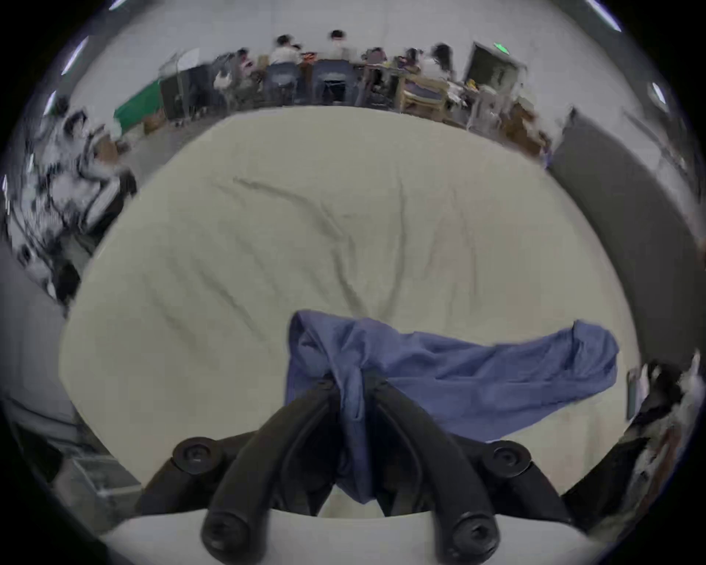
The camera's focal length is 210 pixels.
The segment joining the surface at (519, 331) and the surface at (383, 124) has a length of eighty-six centimetres.
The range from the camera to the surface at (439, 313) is twenty-eight centimetres.
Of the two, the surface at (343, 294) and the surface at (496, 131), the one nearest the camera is the surface at (343, 294).
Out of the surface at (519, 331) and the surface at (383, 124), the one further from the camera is the surface at (383, 124).
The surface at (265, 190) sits forty-two centimetres from the camera.
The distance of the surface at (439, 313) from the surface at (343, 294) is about fourteen centimetres.
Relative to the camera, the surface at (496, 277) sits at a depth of thirty-two centimetres.
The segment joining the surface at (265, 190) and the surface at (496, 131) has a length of four hundred ninety-seven centimetres.
